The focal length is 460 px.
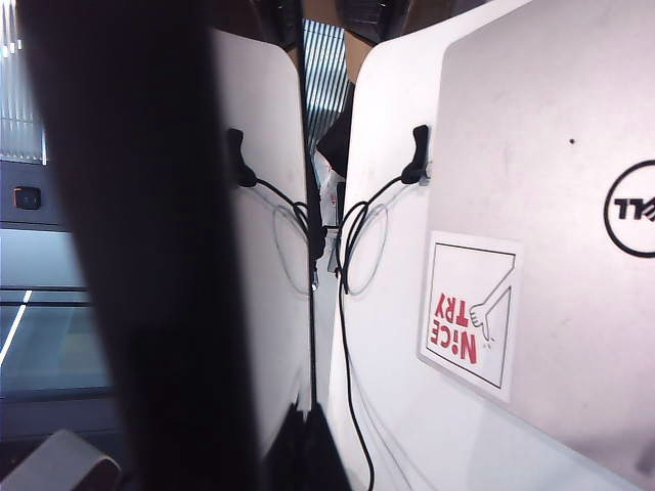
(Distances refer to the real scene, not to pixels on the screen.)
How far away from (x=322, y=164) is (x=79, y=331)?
2.157m

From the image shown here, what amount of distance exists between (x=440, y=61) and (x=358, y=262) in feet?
0.698

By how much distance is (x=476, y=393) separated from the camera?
284 mm

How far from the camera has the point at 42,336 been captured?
9.806 ft

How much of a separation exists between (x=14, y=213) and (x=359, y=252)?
100.51 inches

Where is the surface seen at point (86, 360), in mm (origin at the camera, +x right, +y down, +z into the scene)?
(-1569, 741, 2971)

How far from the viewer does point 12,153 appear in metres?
2.354

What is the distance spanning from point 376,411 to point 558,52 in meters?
0.335

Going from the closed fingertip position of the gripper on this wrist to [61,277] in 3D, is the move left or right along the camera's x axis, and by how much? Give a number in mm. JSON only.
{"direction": "left", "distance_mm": 1658}

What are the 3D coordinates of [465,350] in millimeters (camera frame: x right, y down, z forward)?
(83, 67, 295)

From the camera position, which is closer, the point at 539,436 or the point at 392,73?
the point at 539,436

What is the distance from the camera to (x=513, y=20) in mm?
268

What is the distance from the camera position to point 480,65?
0.958 ft

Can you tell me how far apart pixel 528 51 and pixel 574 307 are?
0.457 ft

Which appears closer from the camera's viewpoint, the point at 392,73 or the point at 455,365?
the point at 455,365

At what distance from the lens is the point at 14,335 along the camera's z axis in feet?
9.705

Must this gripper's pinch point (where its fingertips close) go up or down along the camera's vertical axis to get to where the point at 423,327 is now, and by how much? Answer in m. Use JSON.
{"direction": "down", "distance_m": 0.024}

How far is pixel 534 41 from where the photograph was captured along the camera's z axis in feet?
0.825

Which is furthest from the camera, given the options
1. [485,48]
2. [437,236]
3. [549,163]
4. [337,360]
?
[337,360]

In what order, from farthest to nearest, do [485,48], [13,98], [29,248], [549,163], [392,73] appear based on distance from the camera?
[29,248]
[13,98]
[392,73]
[485,48]
[549,163]

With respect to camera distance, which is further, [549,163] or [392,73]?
[392,73]

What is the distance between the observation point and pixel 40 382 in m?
2.819

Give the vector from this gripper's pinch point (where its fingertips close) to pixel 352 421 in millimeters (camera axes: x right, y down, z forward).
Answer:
(28, 146, 383)

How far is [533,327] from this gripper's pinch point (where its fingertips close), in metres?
0.186

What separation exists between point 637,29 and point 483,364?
0.186 metres

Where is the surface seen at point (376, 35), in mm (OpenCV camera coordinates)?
(152, -746, 1668)

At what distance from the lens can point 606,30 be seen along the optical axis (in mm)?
211
